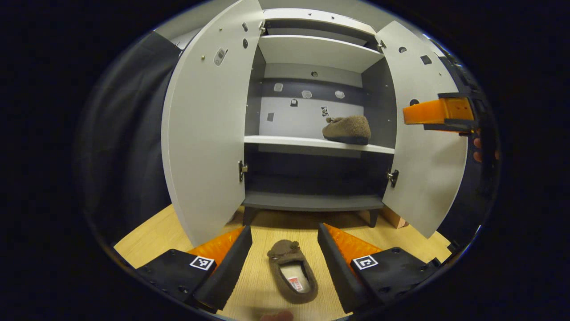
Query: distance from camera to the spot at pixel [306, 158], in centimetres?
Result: roughly 70.5cm
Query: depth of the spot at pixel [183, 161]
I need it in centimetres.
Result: roughly 16.7cm
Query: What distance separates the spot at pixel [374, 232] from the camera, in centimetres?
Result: roughly 41.5cm
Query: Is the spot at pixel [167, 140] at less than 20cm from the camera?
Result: yes
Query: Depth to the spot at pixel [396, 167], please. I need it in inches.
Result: roughly 14.8in
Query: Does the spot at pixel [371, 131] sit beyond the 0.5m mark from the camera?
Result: yes
